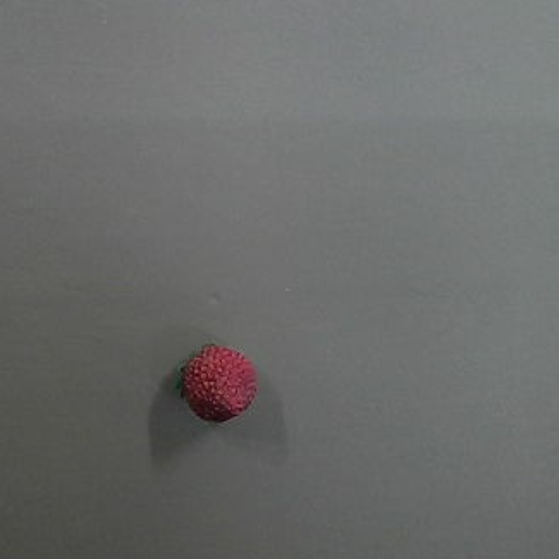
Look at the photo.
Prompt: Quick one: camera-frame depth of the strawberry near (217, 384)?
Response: Estimated at 31.7 cm.

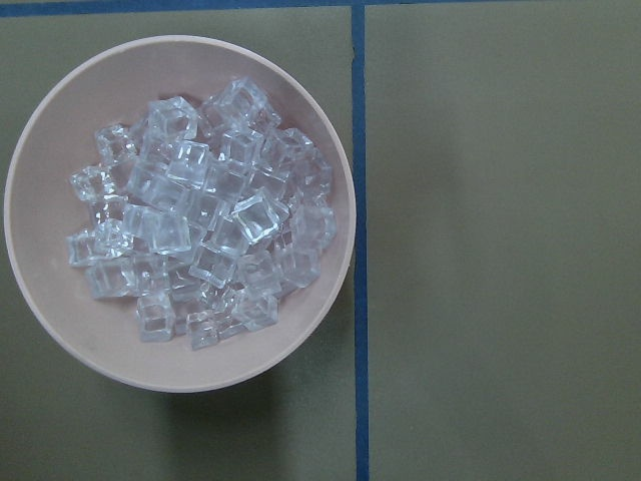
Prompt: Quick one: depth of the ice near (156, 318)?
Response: Estimated at 31.3 cm.

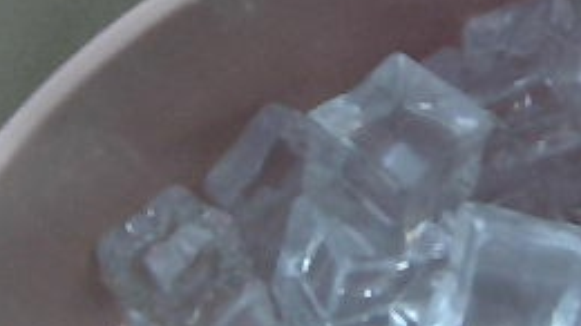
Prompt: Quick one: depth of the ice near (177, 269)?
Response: Estimated at 18.4 cm.

